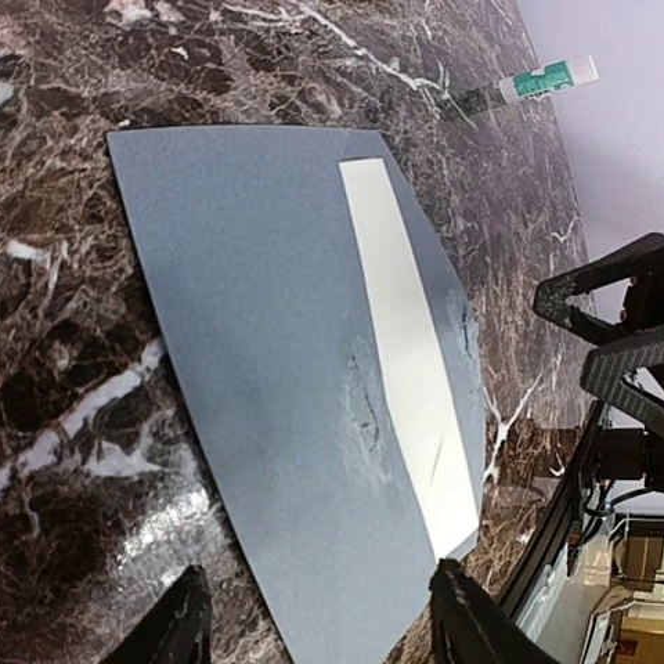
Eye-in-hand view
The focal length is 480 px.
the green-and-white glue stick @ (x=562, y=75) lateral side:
right
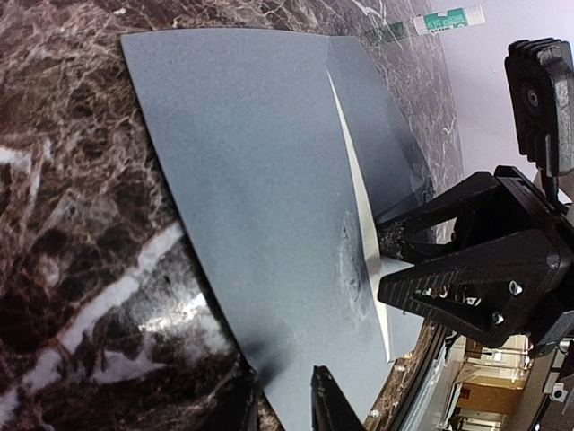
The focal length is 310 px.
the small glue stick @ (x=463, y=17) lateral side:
right
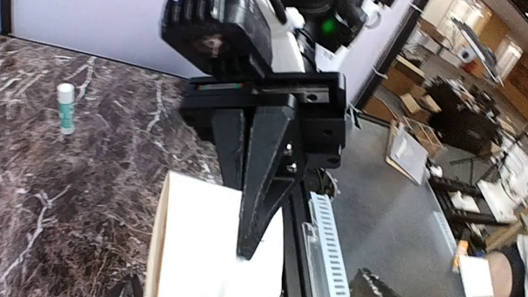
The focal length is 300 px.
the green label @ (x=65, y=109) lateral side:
left
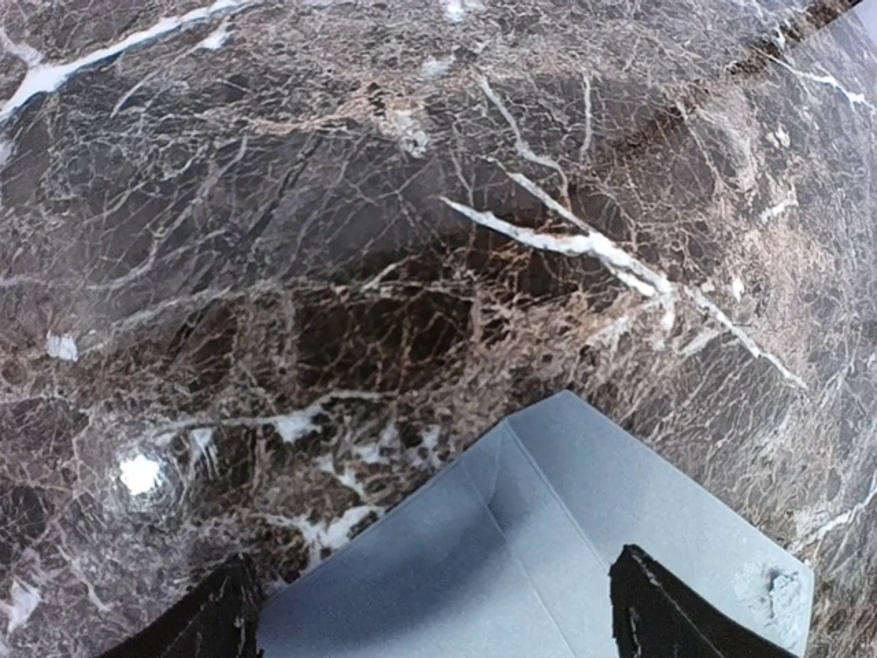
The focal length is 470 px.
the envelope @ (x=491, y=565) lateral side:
right
